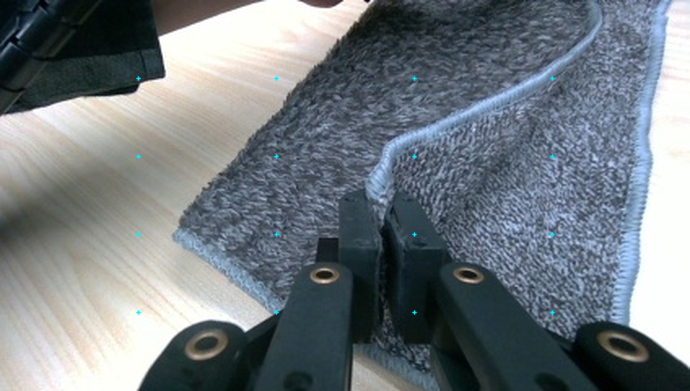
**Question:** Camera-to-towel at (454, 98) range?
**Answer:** 15.8 centimetres

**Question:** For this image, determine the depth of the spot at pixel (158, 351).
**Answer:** 12.5 centimetres

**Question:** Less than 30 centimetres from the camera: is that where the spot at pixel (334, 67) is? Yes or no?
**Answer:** yes

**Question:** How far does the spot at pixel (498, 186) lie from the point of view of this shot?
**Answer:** 12.0 centimetres

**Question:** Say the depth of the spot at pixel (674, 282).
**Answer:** 11.8 centimetres

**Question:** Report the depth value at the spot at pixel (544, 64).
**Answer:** 16.4 centimetres

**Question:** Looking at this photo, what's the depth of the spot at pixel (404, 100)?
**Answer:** 16.2 centimetres

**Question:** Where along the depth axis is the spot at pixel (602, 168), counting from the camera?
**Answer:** 12.1 centimetres

